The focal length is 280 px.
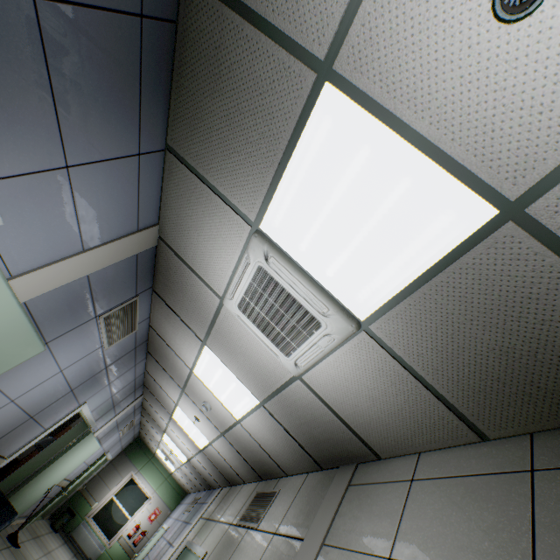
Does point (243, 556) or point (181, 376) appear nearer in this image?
point (243, 556)

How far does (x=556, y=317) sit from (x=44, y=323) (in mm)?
3635

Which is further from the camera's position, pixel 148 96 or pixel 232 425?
pixel 232 425

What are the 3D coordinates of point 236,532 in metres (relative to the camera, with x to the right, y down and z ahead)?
(-0.60, 3.47, 3.85)

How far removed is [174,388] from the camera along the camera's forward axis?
5.17m

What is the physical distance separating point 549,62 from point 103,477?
14.6 metres

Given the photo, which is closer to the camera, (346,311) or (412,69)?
(412,69)

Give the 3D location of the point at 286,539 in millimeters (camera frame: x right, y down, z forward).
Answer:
(63, 2494, 2691)

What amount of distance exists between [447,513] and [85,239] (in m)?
3.06

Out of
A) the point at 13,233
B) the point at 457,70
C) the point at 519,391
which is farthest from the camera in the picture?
the point at 13,233

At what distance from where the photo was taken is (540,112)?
0.95 m

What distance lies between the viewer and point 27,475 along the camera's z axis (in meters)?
5.05

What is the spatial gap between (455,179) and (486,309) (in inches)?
25.1

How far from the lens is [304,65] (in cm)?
132

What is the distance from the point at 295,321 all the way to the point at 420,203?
1200 mm

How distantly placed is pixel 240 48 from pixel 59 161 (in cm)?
124

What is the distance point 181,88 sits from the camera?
71.4 inches

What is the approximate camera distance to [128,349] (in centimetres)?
446

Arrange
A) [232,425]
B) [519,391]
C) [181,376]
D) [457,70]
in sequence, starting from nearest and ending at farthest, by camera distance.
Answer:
[457,70], [519,391], [232,425], [181,376]

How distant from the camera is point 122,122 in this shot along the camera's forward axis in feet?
5.93

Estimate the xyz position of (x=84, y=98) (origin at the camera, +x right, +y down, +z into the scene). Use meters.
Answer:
(-1.08, -1.01, 1.55)

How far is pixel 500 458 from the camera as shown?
1550 millimetres

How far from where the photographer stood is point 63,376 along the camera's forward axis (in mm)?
3535
